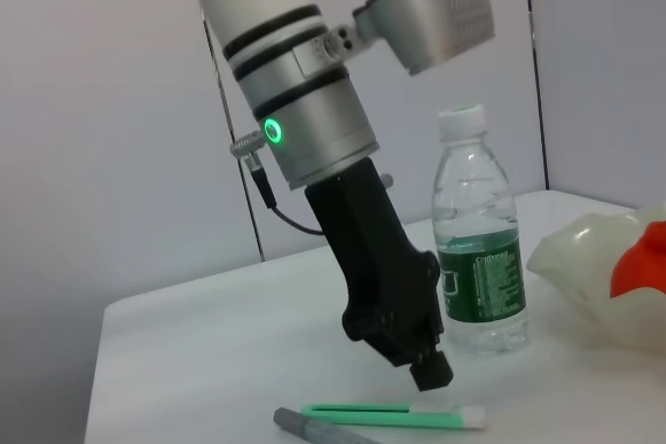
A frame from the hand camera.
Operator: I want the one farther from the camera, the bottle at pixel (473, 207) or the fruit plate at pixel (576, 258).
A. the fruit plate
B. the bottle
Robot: A. the fruit plate
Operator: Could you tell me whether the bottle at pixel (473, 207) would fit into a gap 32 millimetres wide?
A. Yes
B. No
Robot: B. No
